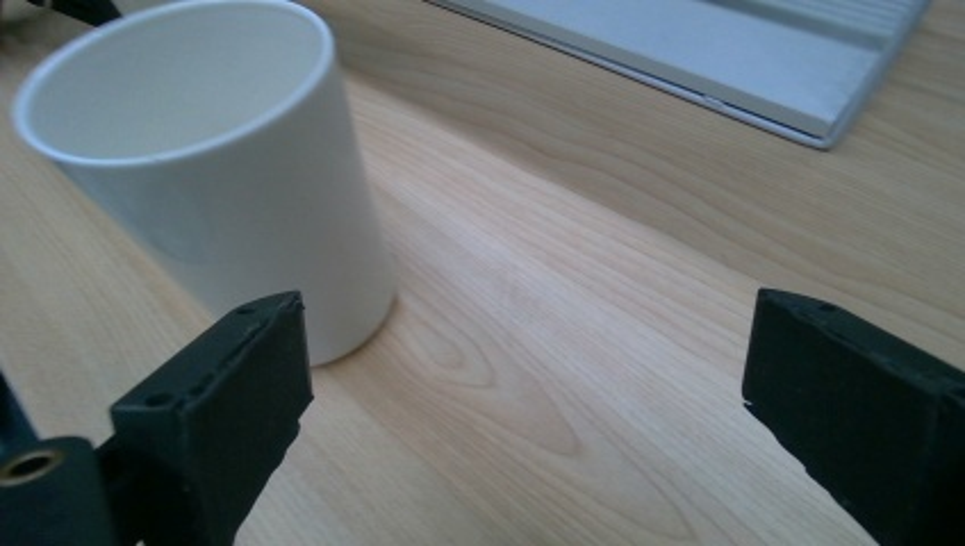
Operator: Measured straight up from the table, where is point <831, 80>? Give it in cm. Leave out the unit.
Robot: 1.7
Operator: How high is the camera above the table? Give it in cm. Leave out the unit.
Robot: 16.6
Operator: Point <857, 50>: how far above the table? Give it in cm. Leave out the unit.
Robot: 1.7
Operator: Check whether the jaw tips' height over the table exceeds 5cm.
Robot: yes
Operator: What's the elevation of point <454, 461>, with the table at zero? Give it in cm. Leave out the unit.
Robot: 0.0
